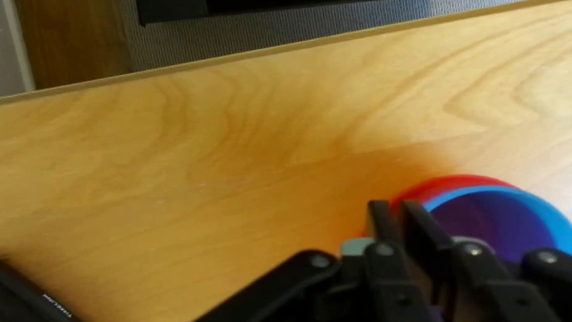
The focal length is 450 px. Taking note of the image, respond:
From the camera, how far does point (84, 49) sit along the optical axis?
1.058 metres

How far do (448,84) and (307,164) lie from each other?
9.5cm

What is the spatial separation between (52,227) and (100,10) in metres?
0.891

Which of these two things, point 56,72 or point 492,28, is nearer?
point 492,28

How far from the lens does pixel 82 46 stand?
1057mm

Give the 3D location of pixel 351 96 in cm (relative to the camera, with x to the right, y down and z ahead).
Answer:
(3.9, -3.8, 26.7)

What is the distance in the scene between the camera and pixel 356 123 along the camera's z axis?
0.882 feet

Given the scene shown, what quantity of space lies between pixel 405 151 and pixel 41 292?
233 millimetres

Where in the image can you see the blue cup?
(558, 222)

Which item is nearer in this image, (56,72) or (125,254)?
(125,254)

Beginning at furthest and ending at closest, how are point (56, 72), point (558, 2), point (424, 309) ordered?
point (56, 72) > point (558, 2) > point (424, 309)

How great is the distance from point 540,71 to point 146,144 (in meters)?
0.237

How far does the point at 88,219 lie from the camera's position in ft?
0.918

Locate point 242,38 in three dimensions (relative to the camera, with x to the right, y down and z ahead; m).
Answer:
(-0.095, -0.271, 1.032)

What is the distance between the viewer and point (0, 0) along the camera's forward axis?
40.01 inches

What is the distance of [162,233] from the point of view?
27.9 centimetres

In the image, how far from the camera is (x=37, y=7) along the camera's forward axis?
41.55 inches

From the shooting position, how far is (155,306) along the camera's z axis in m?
0.284
